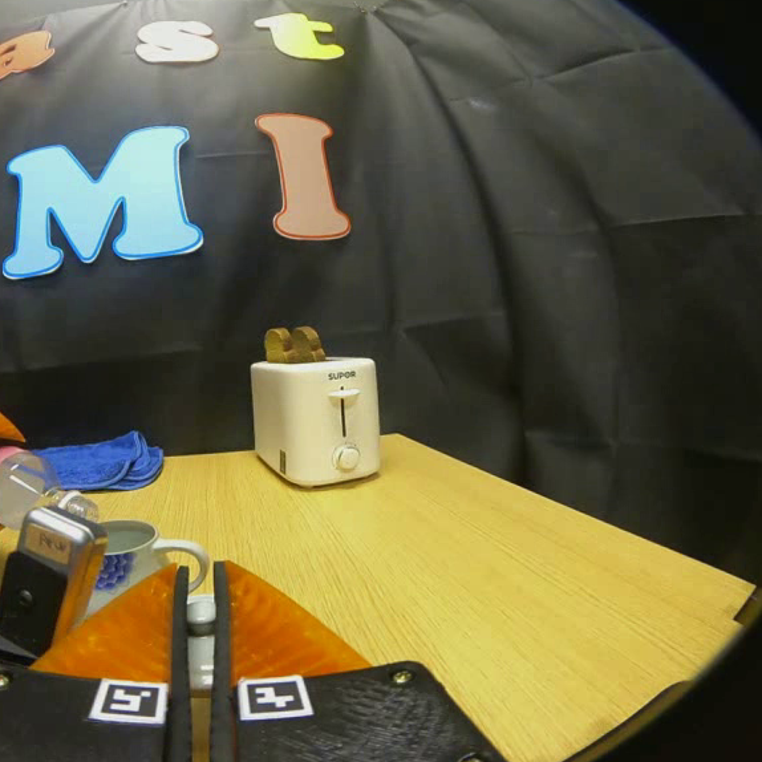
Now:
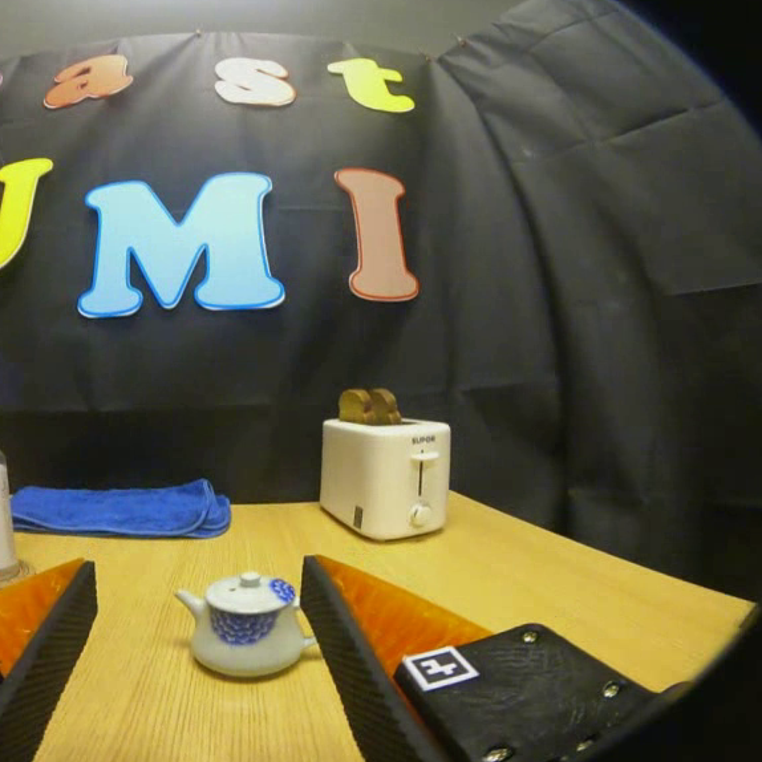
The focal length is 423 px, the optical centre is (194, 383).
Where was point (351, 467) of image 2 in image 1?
[274, 410]
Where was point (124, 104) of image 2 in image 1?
[46, 74]
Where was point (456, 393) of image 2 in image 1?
[397, 331]
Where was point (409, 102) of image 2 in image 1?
[339, 50]
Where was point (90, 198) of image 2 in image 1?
[12, 166]
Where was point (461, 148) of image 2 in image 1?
[395, 90]
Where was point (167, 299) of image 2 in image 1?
[87, 253]
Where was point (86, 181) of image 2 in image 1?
[9, 150]
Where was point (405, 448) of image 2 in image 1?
[323, 384]
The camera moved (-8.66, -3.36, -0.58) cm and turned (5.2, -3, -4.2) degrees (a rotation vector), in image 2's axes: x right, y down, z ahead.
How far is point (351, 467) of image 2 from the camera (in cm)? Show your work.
In image 1: (274, 410)
Lens distortion: too large to triangulate
Depth ≈ 54.6 cm
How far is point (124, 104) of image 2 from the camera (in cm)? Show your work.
In image 1: (46, 74)
Lens distortion: too large to triangulate
Depth ≈ 82.1 cm
